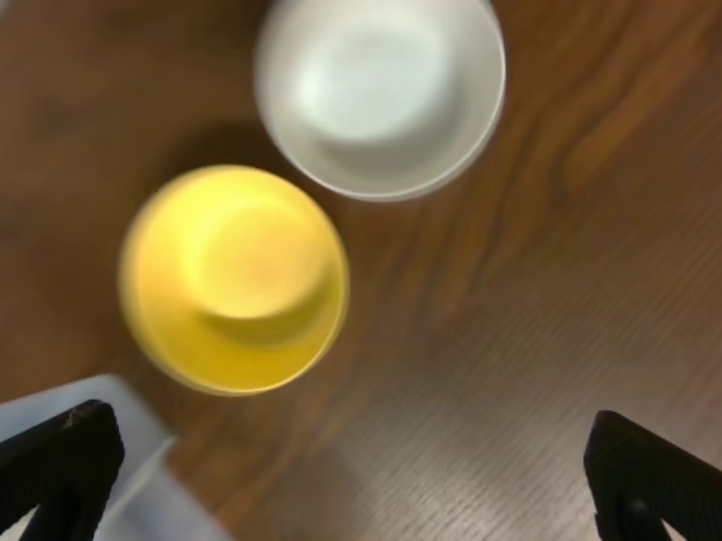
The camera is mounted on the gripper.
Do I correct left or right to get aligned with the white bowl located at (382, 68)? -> right
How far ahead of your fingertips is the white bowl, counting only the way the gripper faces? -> 0.228 m
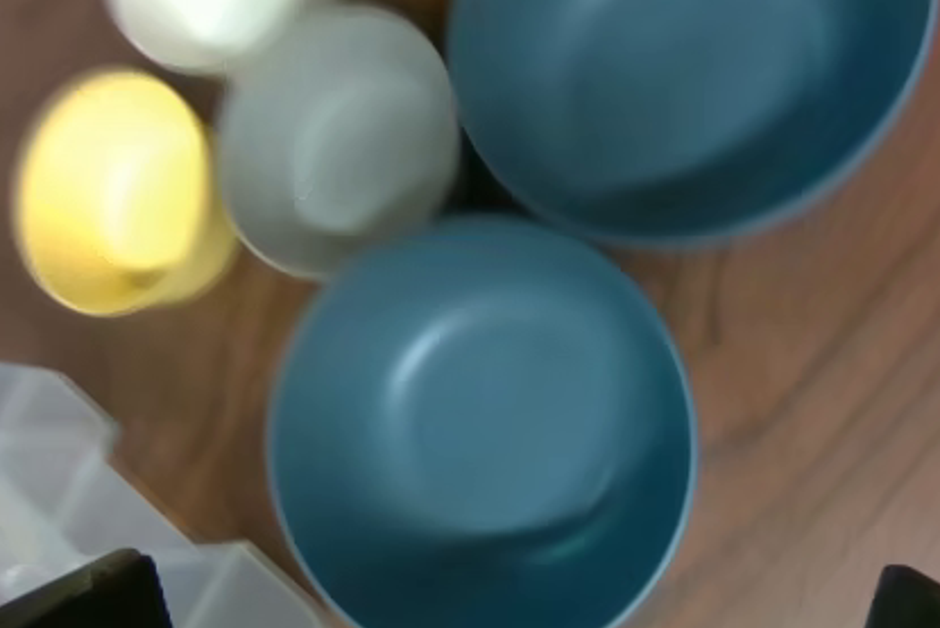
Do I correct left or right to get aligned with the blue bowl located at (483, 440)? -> left
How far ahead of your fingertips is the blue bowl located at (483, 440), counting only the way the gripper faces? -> 0.212 m
